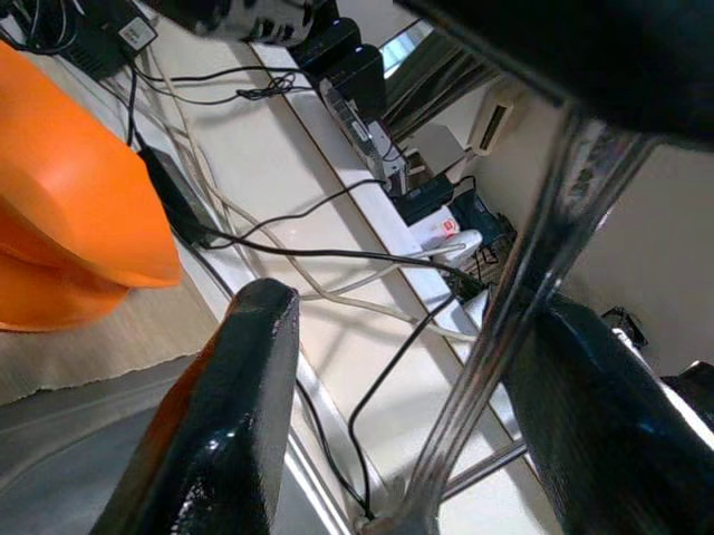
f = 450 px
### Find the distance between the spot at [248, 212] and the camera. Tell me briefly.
Around 59.1 centimeters.

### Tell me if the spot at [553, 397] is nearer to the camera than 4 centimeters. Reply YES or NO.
NO

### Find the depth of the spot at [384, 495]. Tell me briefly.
Approximately 53.2 centimeters.

